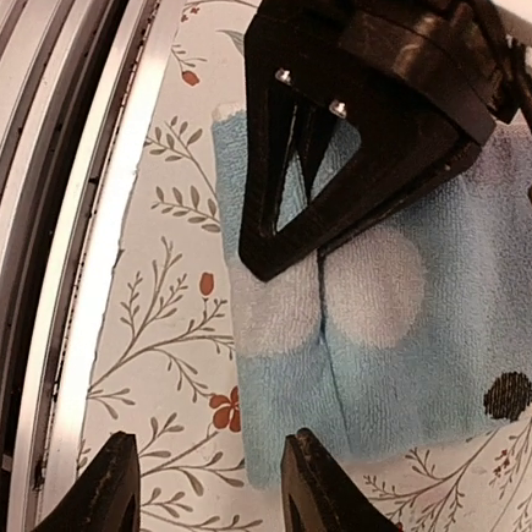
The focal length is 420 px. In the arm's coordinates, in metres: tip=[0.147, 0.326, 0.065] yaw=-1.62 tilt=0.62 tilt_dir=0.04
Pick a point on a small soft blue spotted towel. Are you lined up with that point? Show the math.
Small soft blue spotted towel: at (443, 329)
Spot straight below the gripper: (219, 399)
Offset right in the picture ≈ 0.080 m
Offset up in the picture ≈ 0.024 m
Picture right, in the arm's axes = (cos(yaw), sin(yaw)) = (cos(-1.62), sin(-1.62)) = (-0.049, -0.999)
Picture up, in the arm's axes = (-sin(yaw), cos(yaw)) = (0.999, -0.049)
Move = offset right × picture right + offset up × picture up = 0.080 × (-0.049, -0.999) + 0.024 × (0.999, -0.049) = (0.020, -0.081) m
New position = tip + move = (0.147, 0.326) + (0.020, -0.081) = (0.167, 0.245) m
Distance to move = √(0.020² + (-0.081)²) = 0.083 m
Lined up (within 0.02 m)? 0.083 ≥ 0.02, so no
